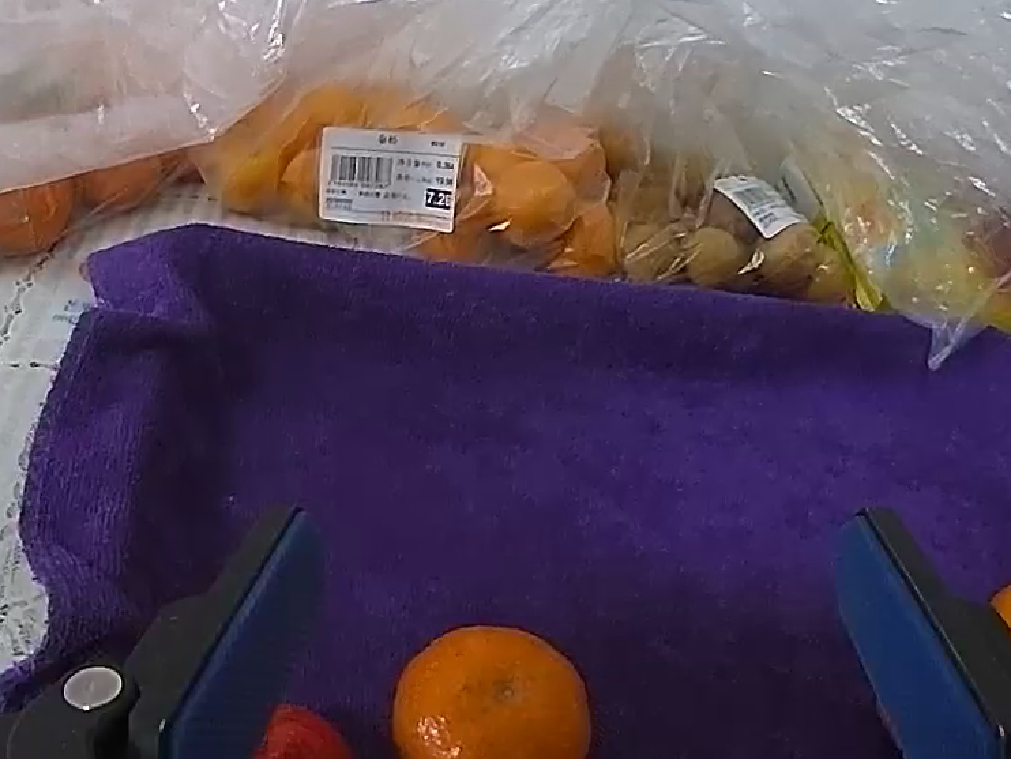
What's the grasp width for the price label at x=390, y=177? 37 mm.
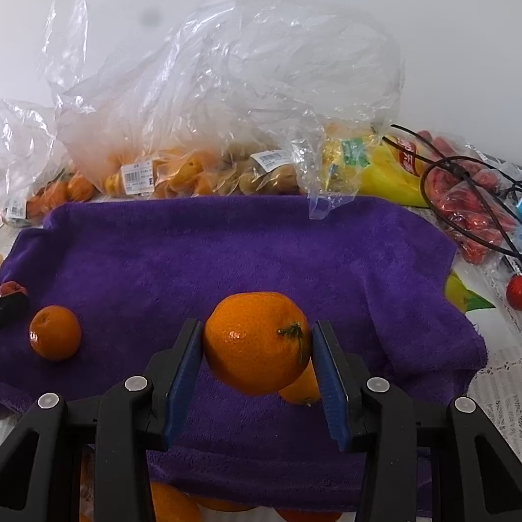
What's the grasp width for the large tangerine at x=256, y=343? 39 mm.
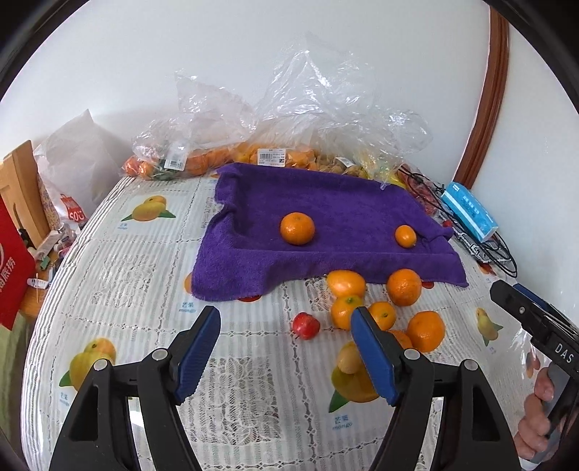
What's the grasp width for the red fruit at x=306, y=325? 25 mm.
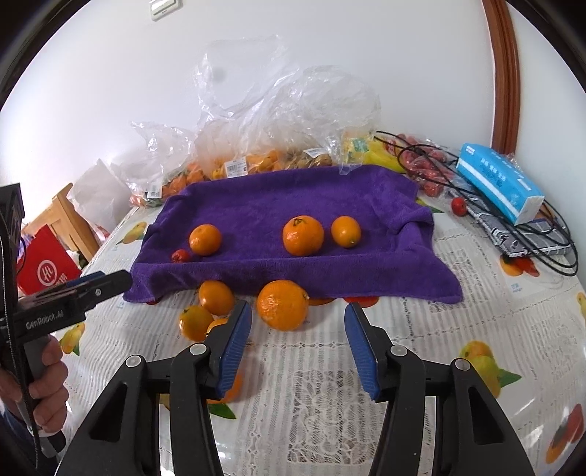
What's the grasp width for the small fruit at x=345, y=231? 33 mm.
